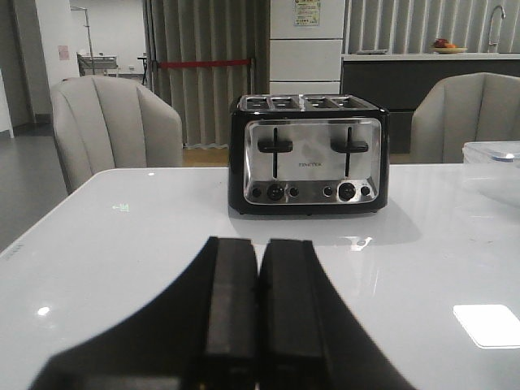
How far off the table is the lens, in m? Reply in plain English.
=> It's 0.266 metres up.
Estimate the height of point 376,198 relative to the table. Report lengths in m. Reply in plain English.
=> It's 0.036 metres up.
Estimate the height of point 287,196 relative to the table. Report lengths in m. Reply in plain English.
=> Its height is 0.043 metres.
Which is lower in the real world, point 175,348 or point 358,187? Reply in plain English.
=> It's point 358,187.
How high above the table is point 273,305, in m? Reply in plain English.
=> It's 0.215 metres up.
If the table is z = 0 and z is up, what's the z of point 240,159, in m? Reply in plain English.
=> It's 0.104 metres up.
